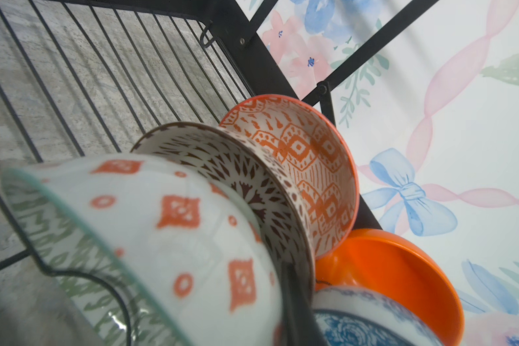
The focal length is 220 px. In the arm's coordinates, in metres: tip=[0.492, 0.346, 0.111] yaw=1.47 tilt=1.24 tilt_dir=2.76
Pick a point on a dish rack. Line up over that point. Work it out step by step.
Dish rack: pixel (130, 24)
Spot straight below the gripper: (181, 298)
Gap right in the image ≈ -0.109 m
Gap up in the image ≈ 0.217 m
Image right, in the arm's axes = (cos(yaw), sin(yaw)) = (cos(1.47), sin(1.47)) = (0.101, 0.995)
Image up, in the arm's axes = (-sin(yaw), cos(yaw)) = (-0.995, 0.101)
Move = gap right · image right + gap up · image up = -0.109 · (0.101, 0.995) + 0.217 · (-0.995, 0.101) = (-0.227, -0.087) m
Target = tip + move = (0.492, 0.346) + (-0.227, -0.087) = (0.265, 0.259) m
Distance to move = √((-0.227)² + (-0.087)²) = 0.243 m
Lined up already (within 0.02 m)? 0.243 ≥ 0.02, so no
